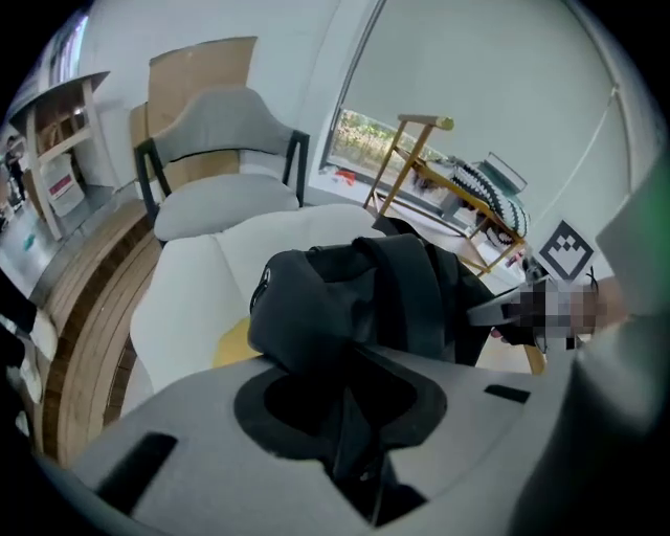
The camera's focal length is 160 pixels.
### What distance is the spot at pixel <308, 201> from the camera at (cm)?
approximately 74.3cm

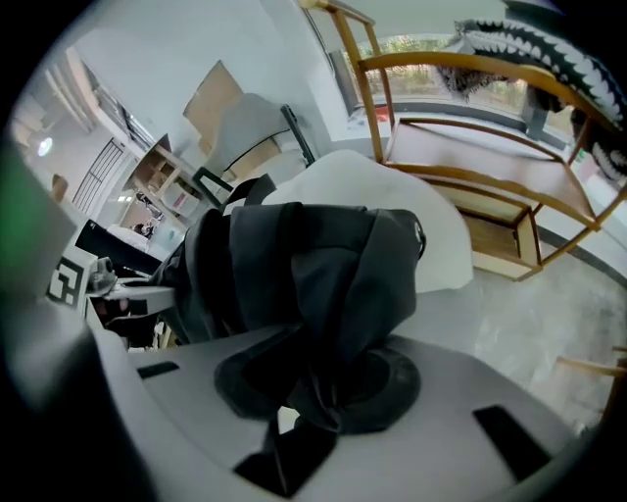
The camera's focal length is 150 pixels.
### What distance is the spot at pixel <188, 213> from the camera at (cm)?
approximately 149.5cm

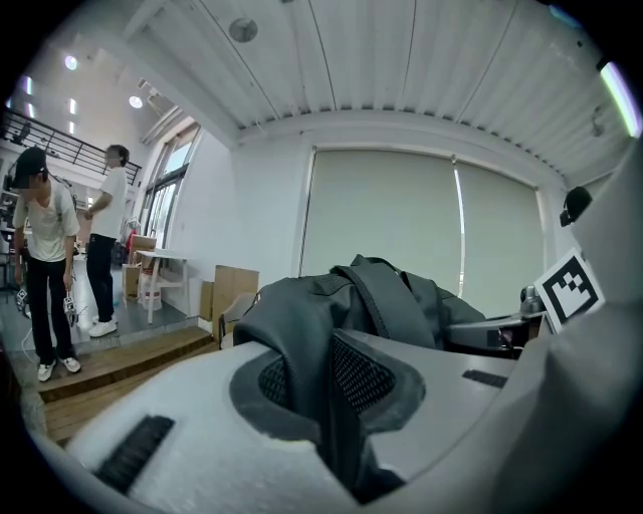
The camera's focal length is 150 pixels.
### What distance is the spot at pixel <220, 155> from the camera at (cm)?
approximately 184.3cm

